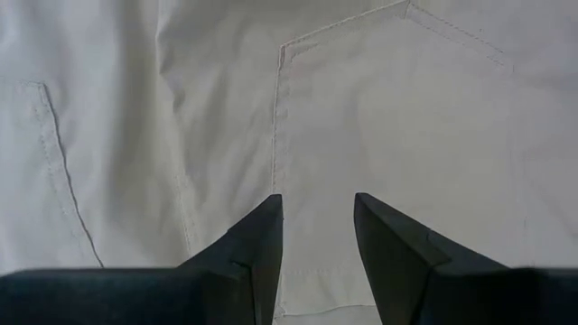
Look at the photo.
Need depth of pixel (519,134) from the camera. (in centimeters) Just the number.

18.6

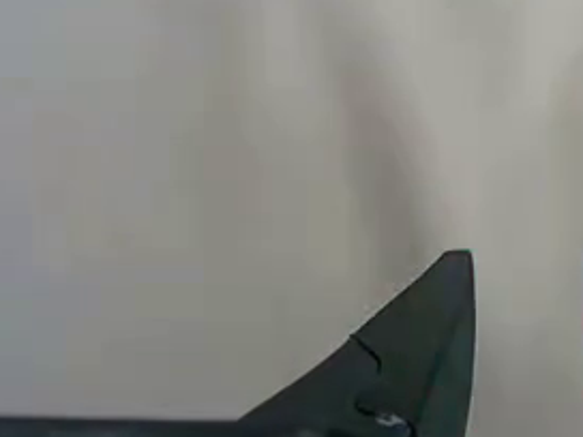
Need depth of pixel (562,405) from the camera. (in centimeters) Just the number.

15.6

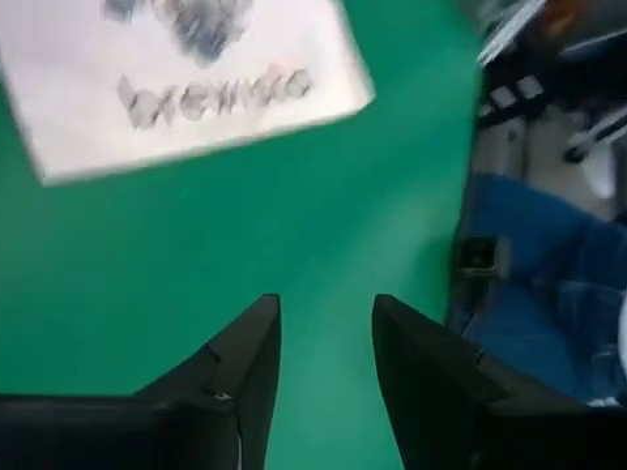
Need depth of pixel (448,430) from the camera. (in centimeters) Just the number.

6.8

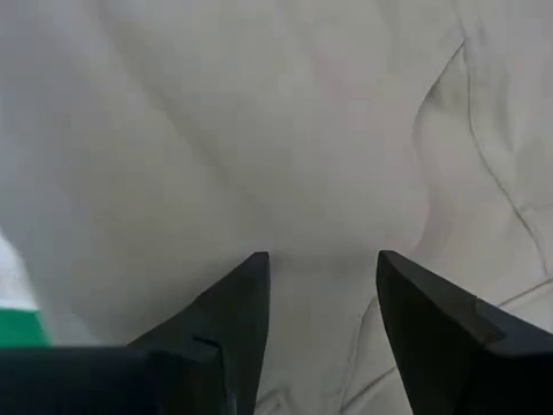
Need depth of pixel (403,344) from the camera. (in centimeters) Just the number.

9.1

